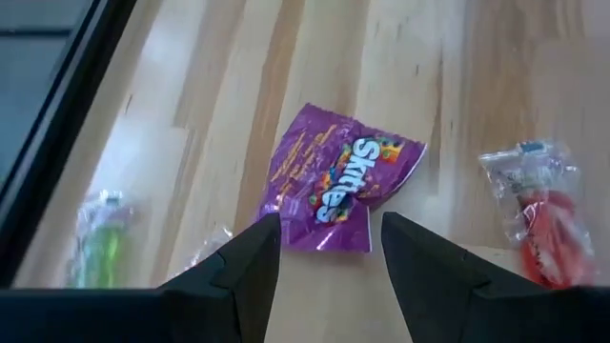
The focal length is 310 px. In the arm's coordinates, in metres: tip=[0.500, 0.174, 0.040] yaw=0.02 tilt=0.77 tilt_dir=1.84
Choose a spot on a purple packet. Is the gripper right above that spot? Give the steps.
Purple packet: at (337, 179)
Spot straight below the gripper: (345, 241)
Error right in the picture ≈ -0.002 m
Error up in the picture ≈ 0.032 m
Picture right, in the arm's axes = (cos(yaw), sin(yaw)) = (cos(0.02), sin(0.02)) = (1.000, 0.020)
Picture up, in the arm's axes = (-sin(yaw), cos(yaw)) = (-0.020, 1.000)
Move = error right * picture right + error up * picture up = -0.002 * (1.000, 0.020) + 0.032 * (-0.020, 1.000) = (-0.003, 0.032) m
Goal = tip + move = (0.500, 0.174) + (-0.003, 0.032) = (0.497, 0.206) m
Distance to move = sqrt((-0.003)^2 + 0.032^2) = 0.032 m
Lined up (within 0.02 m)? 0.032 >= 0.02, so no
